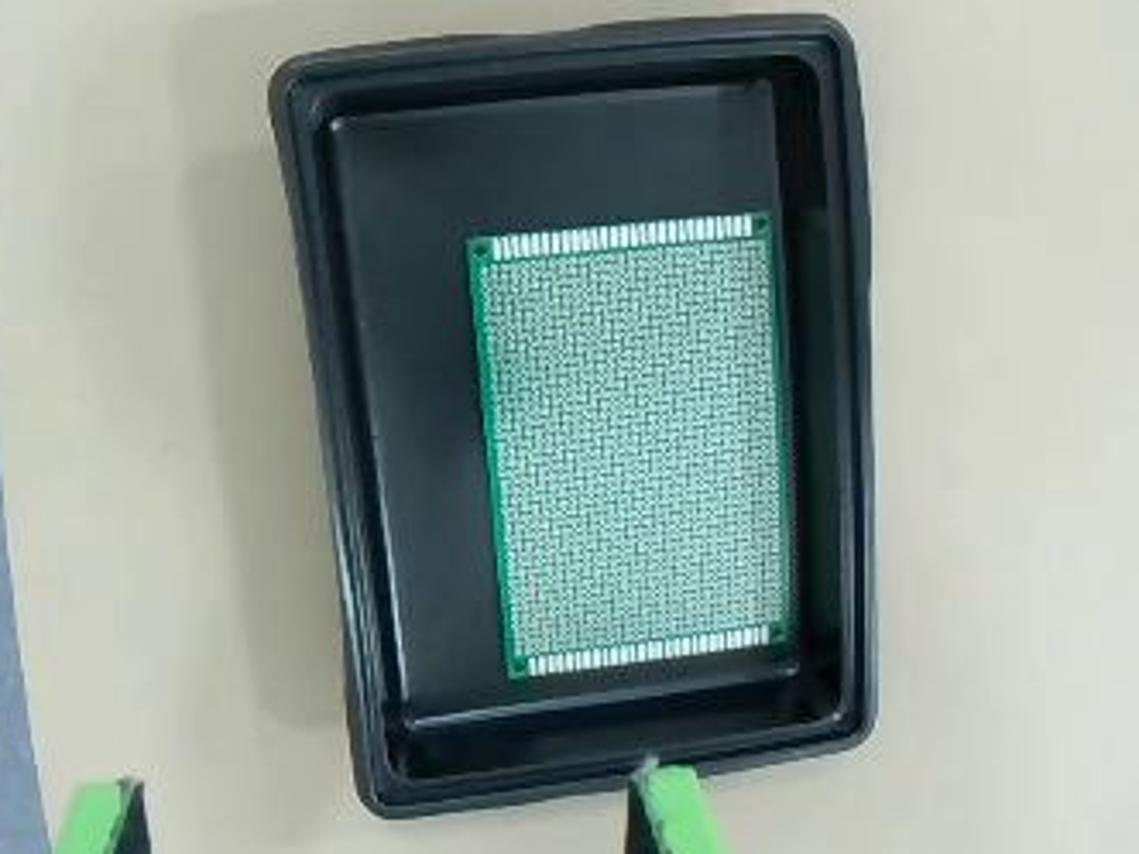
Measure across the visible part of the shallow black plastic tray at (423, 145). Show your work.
Real size ≈ 13.3 cm
Edges: (323, 439), (864, 370)
Apparent size = sqrt((864 - 323)^2 + (439 - 370)^2) = 545 px
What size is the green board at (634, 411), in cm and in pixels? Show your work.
Real size ≈ 11.9 cm
Edges: (618, 227), (658, 661)
Apparent size = sqrt((658 - 618)^2 + (661 - 227)^2) = 436 px
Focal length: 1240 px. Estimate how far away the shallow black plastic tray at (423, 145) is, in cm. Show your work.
Distance = focal length * real size / apparent size = 1240 * 13.3 / 545 = 30.3 cm
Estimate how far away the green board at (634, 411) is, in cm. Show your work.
Distance = focal length * real size / apparent size = 1240 * 11.9 / 436 = 33.8 cm
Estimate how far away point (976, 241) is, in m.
0.312
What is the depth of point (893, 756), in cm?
34.8
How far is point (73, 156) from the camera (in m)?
0.299
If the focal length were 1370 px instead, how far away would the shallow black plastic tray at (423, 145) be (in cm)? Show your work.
Distance = focal length * real size / apparent size = 1370 * 13.3 / 545 = 33.4 cm
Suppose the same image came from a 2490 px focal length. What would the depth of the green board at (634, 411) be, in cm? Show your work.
Distance = focal length * real size / apparent size = 2490 * 11.9 / 436 = 68.0 cm
